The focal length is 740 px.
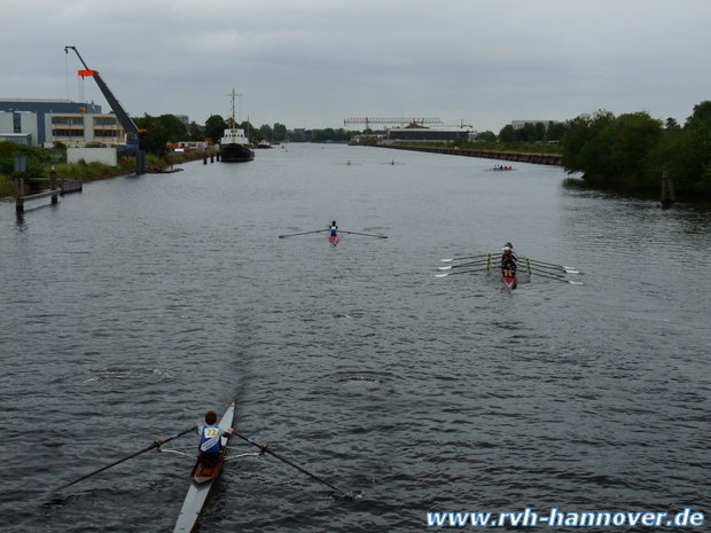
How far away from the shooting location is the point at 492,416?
26109mm

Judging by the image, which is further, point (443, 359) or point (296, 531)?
point (443, 359)

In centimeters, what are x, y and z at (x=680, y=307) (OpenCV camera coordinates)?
(1801, 229, 4075)

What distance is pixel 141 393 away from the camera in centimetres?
2770

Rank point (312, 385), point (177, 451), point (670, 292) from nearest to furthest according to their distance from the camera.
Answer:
point (177, 451)
point (312, 385)
point (670, 292)

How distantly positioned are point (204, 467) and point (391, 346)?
13920 mm

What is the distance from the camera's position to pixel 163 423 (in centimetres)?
2525

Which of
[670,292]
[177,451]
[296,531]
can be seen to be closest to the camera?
[296,531]

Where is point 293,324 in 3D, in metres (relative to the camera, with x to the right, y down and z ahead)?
(-3.16, 2.96, 37.22)

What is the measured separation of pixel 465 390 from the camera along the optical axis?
28.5m

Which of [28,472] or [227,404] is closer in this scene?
[28,472]

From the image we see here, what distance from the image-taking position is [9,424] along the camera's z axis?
25.0 metres

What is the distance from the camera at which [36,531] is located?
63.1 ft

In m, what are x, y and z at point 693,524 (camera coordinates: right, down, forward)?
(9.10, 6.95, 19.83)

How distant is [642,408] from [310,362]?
523 inches

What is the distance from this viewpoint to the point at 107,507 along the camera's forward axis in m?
20.4

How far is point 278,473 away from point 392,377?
27.8ft

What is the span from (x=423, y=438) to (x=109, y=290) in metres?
26.5

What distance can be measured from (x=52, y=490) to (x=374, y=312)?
70.2ft

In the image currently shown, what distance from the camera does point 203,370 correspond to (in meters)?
30.3

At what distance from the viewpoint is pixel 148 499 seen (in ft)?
68.1

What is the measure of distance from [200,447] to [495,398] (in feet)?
38.1

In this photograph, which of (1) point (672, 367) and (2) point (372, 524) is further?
(1) point (672, 367)
